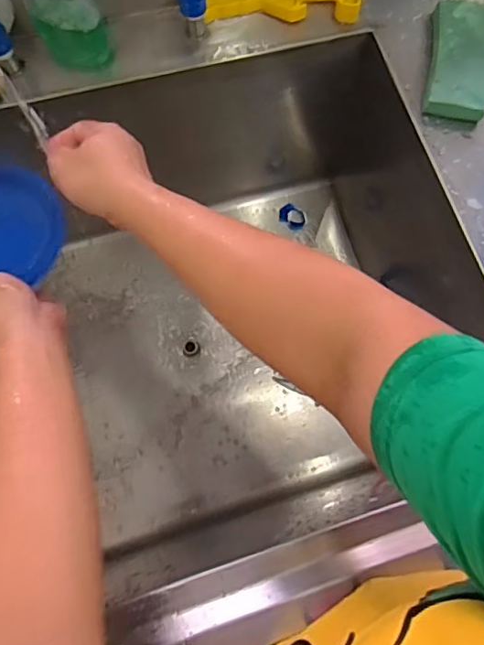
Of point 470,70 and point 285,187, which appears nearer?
point 470,70

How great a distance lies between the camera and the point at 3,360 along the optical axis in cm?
42.9

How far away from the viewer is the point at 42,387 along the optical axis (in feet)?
1.356

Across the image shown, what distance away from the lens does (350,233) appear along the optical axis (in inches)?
35.61

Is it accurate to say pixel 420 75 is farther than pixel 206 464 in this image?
No

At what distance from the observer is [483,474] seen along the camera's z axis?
23.2 cm

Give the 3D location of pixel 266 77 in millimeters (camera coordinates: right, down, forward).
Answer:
(42, -413, 848)

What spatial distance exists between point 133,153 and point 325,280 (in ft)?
0.736

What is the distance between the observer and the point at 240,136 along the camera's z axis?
2.925ft

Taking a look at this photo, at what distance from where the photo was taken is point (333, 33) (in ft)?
1.879

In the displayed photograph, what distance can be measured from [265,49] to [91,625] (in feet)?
1.758

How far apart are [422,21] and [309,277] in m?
0.435

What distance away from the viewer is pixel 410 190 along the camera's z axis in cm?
79.1

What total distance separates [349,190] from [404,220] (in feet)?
0.452

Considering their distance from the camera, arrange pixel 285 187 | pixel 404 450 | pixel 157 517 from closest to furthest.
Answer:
pixel 404 450 → pixel 157 517 → pixel 285 187

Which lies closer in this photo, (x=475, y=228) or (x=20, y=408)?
(x=20, y=408)

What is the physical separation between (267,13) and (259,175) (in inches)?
15.68

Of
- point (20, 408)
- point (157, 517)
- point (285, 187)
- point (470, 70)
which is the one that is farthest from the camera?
point (285, 187)

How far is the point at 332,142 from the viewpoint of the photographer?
903 mm

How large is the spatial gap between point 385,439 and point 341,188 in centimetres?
71.2

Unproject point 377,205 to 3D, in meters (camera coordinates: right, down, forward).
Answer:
(0.223, -0.195, 0.857)

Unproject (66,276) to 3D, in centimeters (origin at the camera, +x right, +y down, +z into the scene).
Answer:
(-28.1, -8.4, 90.5)

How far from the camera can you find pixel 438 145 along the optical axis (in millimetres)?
535
